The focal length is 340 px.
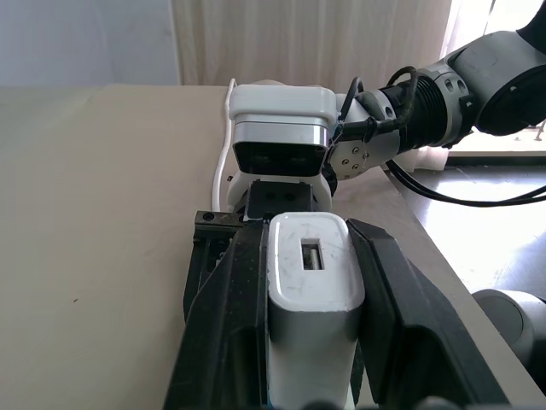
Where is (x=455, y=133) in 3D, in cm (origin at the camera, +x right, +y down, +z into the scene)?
(14.4, -5.8, 26.6)

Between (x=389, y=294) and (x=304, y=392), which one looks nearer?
(x=389, y=294)

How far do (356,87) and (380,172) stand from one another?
4.94 inches

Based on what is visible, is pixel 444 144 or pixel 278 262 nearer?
pixel 278 262

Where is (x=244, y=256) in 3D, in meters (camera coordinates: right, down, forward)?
(-0.007, 0.011, 0.076)

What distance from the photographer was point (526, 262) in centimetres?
119.7

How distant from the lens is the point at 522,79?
0.748 ft

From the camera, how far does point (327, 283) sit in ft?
0.247

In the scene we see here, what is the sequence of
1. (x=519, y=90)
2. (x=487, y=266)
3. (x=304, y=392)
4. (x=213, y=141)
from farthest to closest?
(x=487, y=266) → (x=213, y=141) → (x=519, y=90) → (x=304, y=392)

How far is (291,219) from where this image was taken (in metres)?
0.095

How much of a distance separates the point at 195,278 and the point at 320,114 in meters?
0.103

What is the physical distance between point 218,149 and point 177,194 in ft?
0.337

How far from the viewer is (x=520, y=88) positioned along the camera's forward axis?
23.1 centimetres

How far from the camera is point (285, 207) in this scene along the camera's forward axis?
0.168 m

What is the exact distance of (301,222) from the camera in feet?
0.308

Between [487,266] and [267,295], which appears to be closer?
[267,295]

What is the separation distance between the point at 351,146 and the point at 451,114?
8.1 cm

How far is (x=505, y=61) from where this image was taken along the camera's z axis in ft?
0.780

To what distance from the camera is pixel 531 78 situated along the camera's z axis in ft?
0.746

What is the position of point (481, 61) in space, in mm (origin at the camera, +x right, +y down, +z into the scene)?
(156, -110, 250)

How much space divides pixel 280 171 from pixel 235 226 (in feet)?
0.134

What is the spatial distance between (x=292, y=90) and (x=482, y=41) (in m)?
0.205

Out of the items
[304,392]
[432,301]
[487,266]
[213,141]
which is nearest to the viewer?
[432,301]
